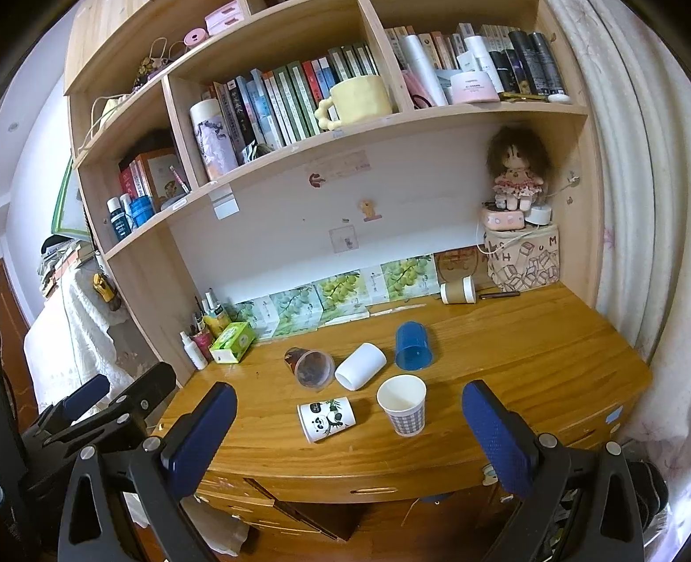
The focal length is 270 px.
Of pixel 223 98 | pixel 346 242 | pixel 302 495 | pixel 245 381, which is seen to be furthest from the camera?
pixel 346 242

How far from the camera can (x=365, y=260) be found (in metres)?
0.76

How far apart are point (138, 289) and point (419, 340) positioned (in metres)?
0.73

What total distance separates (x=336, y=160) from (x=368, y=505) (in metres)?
1.19

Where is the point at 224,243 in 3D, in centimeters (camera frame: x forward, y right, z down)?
(77.7, -37.2, -12.1)

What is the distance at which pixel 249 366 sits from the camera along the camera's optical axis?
672 millimetres

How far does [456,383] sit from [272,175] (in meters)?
0.66

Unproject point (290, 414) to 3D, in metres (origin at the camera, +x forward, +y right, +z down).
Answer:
(0.480, -0.110, 0.258)

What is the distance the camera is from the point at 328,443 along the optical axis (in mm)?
394

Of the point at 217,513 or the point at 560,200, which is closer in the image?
the point at 560,200

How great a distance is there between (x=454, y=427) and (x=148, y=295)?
0.80 meters

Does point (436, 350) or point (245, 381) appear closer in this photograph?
point (436, 350)

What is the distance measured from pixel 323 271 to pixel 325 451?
0.51m

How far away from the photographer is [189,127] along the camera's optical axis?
0.40 metres

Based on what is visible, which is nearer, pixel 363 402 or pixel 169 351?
pixel 363 402

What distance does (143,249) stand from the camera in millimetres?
637

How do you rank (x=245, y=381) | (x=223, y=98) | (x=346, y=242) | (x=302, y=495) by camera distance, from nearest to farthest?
(x=302, y=495), (x=223, y=98), (x=245, y=381), (x=346, y=242)

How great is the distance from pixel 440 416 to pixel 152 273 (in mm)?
814

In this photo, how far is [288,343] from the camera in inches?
28.49

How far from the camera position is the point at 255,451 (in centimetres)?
40.8

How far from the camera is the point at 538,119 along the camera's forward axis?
1.484 ft

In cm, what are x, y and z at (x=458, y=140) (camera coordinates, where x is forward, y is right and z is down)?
(59.8, 28.8, -36.9)

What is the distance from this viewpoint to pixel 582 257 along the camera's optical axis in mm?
455
